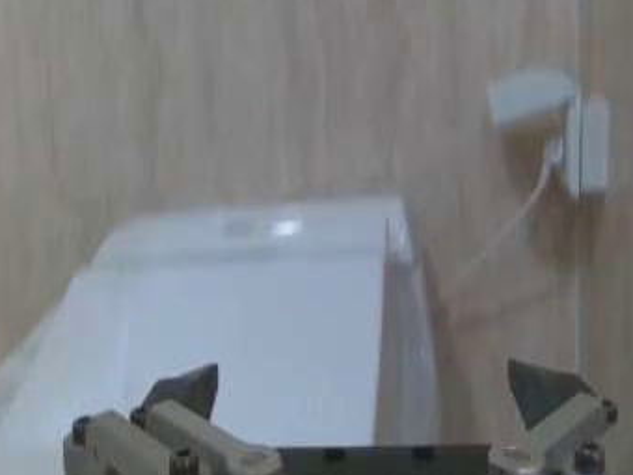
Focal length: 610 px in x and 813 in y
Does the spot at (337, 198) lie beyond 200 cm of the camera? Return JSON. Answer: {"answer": false}
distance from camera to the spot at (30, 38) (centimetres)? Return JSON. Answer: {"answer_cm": 103}
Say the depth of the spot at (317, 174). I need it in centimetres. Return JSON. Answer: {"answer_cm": 100}
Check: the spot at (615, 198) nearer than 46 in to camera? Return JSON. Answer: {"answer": true}
